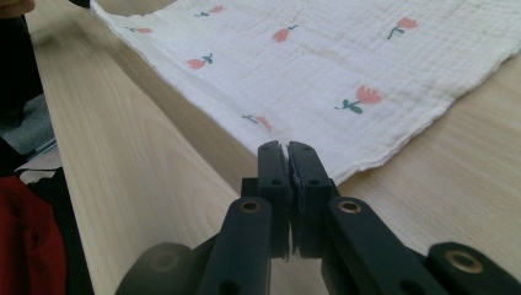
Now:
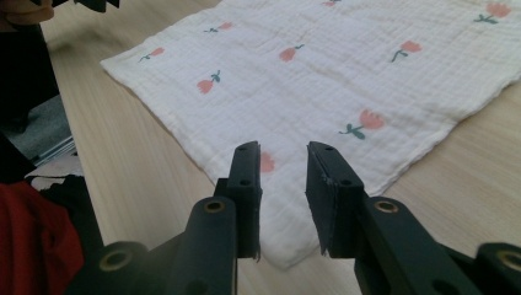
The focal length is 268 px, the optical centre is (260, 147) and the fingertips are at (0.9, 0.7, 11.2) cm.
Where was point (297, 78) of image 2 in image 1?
[292, 58]
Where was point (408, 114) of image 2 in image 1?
[406, 90]
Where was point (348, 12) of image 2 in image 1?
out of view
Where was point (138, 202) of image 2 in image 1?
[118, 198]
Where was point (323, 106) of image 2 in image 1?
[319, 85]
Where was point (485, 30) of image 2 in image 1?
[483, 4]
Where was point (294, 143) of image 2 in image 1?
[289, 121]
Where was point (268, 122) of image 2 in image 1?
[262, 102]
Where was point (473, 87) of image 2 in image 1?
[472, 62]
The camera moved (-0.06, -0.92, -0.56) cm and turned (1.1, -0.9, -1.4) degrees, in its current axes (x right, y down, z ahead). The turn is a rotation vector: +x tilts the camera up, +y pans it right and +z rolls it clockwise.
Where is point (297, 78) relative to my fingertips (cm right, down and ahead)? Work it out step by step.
In image 1: (292, 58)
Lens distortion: small
Corrected for the turn = (292, 58) rotated by (-1.1, 0.9, 1.4) degrees = (298, 64)
Shift in y = 64 - 78 = -14 px
Pixels from centre = 64 - 147 = -83 px
Depth = (focal length * move down - pixels from centre * move ahead) / shift = (268 * (-0.92) - (-83) * (-0.56)) / (-14) = (-246.56 - 46.48) / (-14) = -293.04 / (-14) = 20.9 cm
Right of the camera = (x - centre x) * depth / focal length = (297 - 260) * 20.9 / 268 = 2.9 cm
Down from the camera = (y - centre y) * depth / focal length = (78 - 147) * 20.9 / 268 = -5.4 cm
Offset = (right, down, depth) - fingertips = (2.9, -5.4, 20.9) - (0.9, 0.7, 11.2) = (2.0, -6.1, 9.7) cm
Is that point where the fingertips would close? no
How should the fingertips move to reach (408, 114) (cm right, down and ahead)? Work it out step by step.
In image 1: (406, 90)
Lens distortion: small
Corrected for the turn = (406, 90) rotated by (-1.1, 0.9, 1.4) degrees = (412, 99)
Shift in y = 99 - 114 = -15 px
Pixels from centre = 99 - 147 = -48 px
Depth = (focal length * move down - pixels from centre * move ahead) / shift = (268 * (-0.92) - (-48) * (-0.56)) / (-15) = (-246.56 - 26.88) / (-15) = -273.44 / (-15) = 18.2 cm
Right of the camera = (x - centre x) * depth / focal length = (408 - 260) * 18.2 / 268 = 10.1 cm
Down from the camera = (y - centre y) * depth / focal length = (114 - 147) * 18.2 / 268 = -2.2 cm
Offset = (right, down, depth) - fingertips = (10.1, -2.2, 18.2) - (0.9, 0.7, 11.2) = (9.2, -2.9, 7.0) cm
Is that point where the fingertips would close? no
